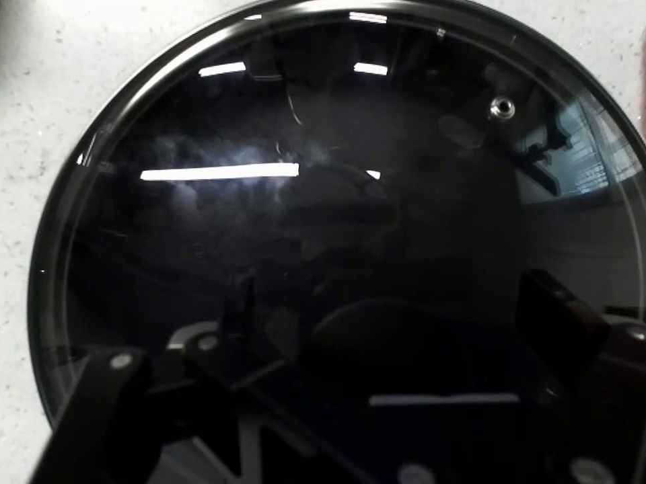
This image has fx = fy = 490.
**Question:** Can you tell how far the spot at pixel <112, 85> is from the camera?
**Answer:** Around 9.8 in.

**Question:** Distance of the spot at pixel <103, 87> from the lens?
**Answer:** Around 9.8 in.

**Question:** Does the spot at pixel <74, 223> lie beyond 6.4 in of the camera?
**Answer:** Yes.

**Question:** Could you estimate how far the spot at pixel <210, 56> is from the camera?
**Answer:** Around 8.0 in.

